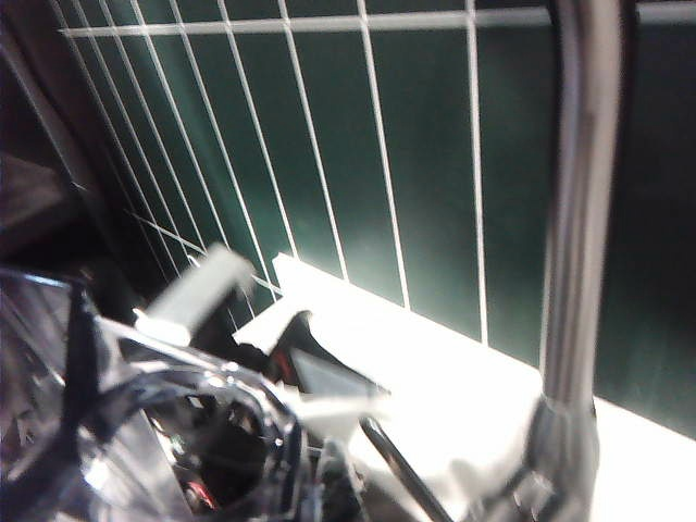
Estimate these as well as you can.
depth to the surface at (141,245): 92.7 centimetres
camera-to-surface at (635,177) distance: 24.0 centimetres
3D distance between the surface at (672,283) and the surface at (482,301): 12.9 centimetres
nearer to lens (the surface at (571,129) / the surface at (228,243)): The surface at (571,129)
distance from camera to the surface at (672,283): 25.4 centimetres
the surface at (482,301) distance from viewpoint: 36.1 centimetres
sensor-to-surface at (233,109) distance: 46.7 centimetres
